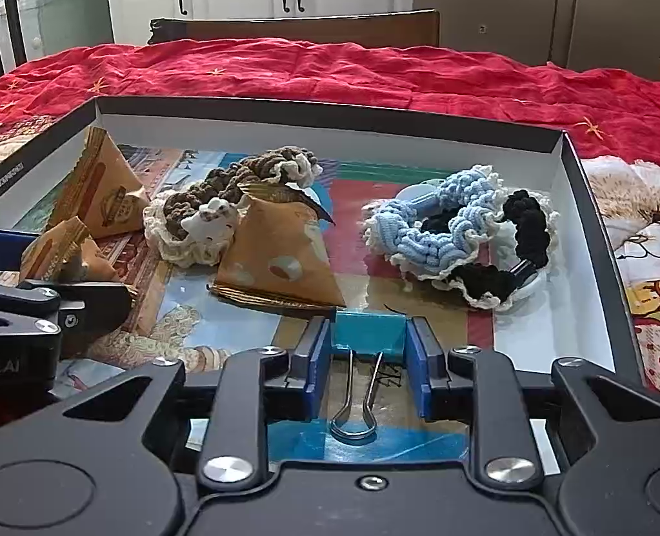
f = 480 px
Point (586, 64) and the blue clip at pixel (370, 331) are 1.291 m apart.
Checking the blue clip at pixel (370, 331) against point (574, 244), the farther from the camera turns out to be point (574, 244).
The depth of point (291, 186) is 0.189 m.
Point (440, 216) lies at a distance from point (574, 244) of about 0.064 m.
